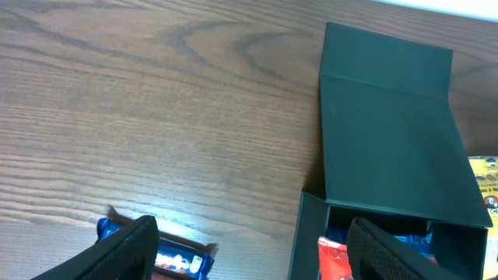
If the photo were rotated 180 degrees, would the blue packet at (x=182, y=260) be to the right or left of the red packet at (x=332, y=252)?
Right.
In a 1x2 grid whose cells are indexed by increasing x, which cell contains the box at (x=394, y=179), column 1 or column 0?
Column 1.
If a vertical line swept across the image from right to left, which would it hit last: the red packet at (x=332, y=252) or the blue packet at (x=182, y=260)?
The blue packet.
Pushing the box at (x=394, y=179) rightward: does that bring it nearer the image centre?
No.
